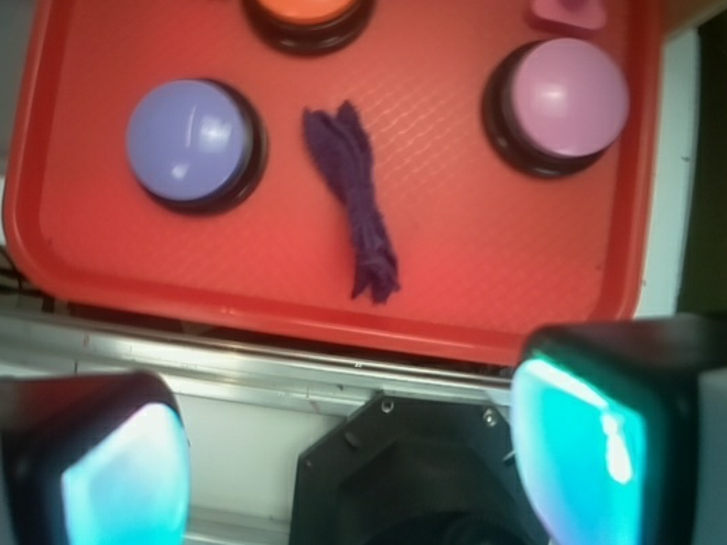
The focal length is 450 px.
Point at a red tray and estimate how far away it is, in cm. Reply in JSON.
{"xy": [508, 252], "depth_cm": 27.6}
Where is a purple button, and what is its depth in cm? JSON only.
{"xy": [189, 135], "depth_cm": 24.2}
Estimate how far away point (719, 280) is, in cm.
27.4
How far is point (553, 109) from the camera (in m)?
0.245
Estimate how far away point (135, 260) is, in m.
0.269
